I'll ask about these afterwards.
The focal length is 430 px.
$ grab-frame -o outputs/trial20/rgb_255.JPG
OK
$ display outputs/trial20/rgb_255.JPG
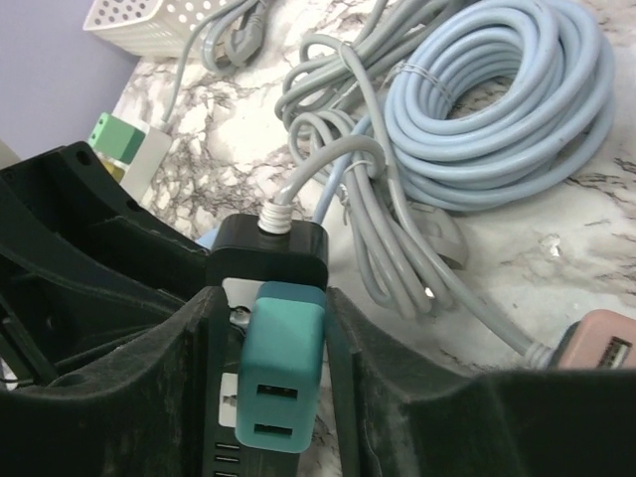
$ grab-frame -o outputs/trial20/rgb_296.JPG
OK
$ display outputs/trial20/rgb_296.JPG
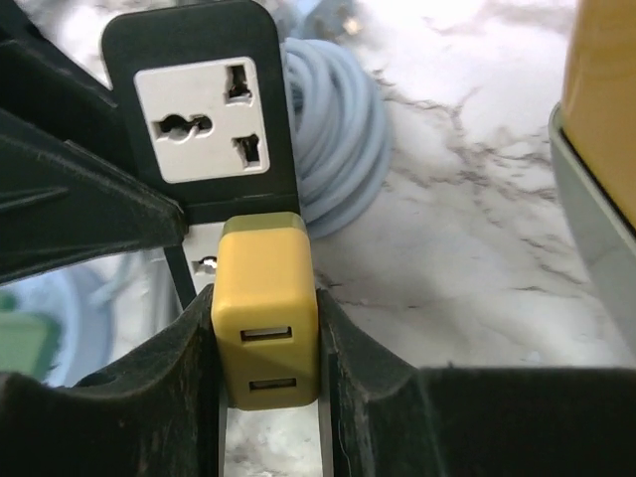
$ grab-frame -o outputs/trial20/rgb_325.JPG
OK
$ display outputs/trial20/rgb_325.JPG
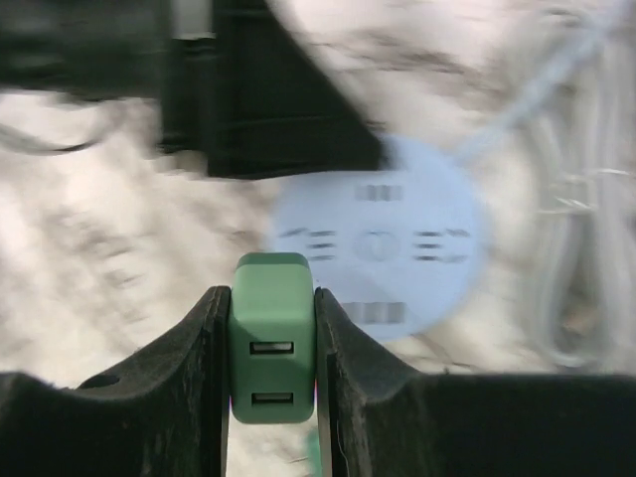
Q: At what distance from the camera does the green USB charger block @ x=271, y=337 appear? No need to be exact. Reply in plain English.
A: Looks like 12 cm.
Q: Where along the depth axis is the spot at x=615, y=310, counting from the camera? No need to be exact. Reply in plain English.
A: Its depth is about 23 cm.
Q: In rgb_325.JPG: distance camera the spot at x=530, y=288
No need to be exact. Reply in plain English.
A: About 24 cm.
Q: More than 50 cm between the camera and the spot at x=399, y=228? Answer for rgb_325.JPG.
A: No.
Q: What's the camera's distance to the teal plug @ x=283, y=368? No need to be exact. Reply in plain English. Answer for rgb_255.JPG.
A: Looks like 13 cm.
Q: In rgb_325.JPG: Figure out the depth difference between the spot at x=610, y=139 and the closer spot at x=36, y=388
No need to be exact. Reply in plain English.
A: The spot at x=610, y=139 is farther by 19 cm.
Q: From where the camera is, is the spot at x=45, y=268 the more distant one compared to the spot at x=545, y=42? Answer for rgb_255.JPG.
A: No.
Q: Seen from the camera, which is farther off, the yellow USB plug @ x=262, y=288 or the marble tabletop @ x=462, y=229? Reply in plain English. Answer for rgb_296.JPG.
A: I think the marble tabletop.
